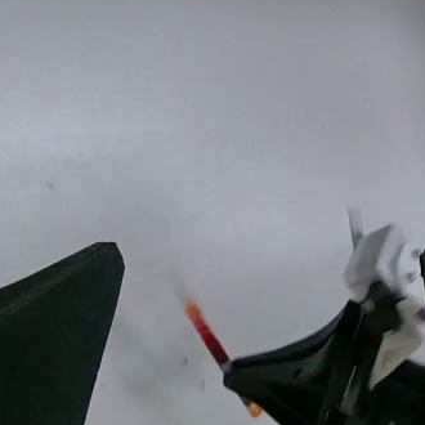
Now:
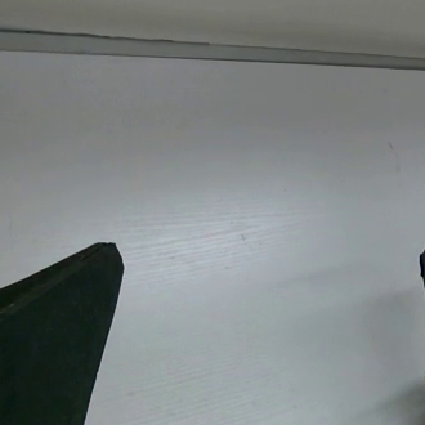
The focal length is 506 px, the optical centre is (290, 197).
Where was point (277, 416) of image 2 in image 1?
[214, 233]
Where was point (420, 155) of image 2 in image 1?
[352, 3]
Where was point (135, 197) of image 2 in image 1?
out of view
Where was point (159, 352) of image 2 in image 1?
[84, 144]
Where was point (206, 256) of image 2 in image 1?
[138, 49]
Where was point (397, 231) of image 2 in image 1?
[330, 72]
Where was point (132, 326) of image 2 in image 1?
[50, 108]
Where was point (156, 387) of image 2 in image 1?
[81, 182]
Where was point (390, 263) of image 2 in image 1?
[323, 102]
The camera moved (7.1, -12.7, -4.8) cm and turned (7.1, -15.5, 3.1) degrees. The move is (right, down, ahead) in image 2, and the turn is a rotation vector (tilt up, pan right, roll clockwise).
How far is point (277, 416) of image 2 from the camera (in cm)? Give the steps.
Same point in image 1: (214, 233)
Lens distortion: small
Without the rotation = (214, 233) rotated by (-7.1, 15.5, -3.1) degrees = (356, 297)
Disparity in y = 297 - 416 = -119 px
Pixels from centre = 297 - 197 = 100 px
Depth = (focal length × move down - pixels from centre × move ahead) / disparity = (506 × (-12.7) - 100 × (-4.8)) / (-119) = (-6426.2 - (-480)) / (-119) = -5946.2 / (-119) = 50.0 cm
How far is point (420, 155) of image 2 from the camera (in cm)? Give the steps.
Same point in image 1: (352, 3)
Lens distortion: small
Without the rotation = (352, 3) rotated by (-7.1, 15.5, -3.1) degrees = (484, 55)
Disparity in y = 55 - 155 = -100 px
Pixels from centre = 55 - 197 = -142 px
Depth = (focal length × move down - pixels from centre × move ahead) / disparity = (506 × (-12.7) - (-142) × (-4.8)) / (-100) = (-6426.2 - 681.6) / (-100) = -7107.8 / (-100) = 71.1 cm
